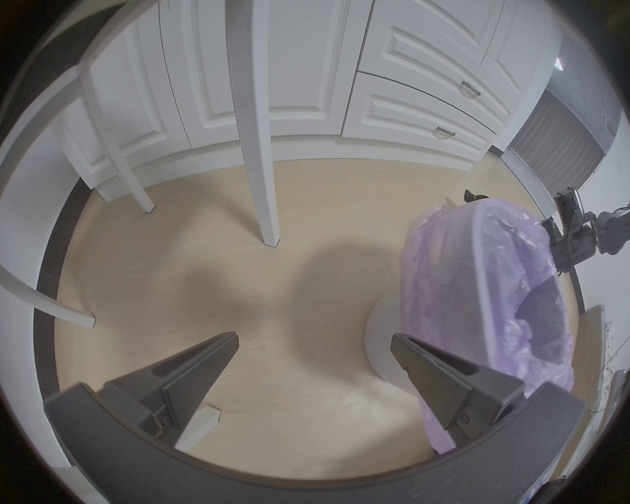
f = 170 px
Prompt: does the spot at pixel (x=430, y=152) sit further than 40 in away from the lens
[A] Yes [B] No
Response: B

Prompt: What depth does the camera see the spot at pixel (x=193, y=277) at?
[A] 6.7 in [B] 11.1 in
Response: B

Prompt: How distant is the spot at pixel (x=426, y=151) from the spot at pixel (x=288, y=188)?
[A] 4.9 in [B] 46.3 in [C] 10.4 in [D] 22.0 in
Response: D

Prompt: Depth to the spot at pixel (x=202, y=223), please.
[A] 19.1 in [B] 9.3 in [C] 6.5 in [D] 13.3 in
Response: D

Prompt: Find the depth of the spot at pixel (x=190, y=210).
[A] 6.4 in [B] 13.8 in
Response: B

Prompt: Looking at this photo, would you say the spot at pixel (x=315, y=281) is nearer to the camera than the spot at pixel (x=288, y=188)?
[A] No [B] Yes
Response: B

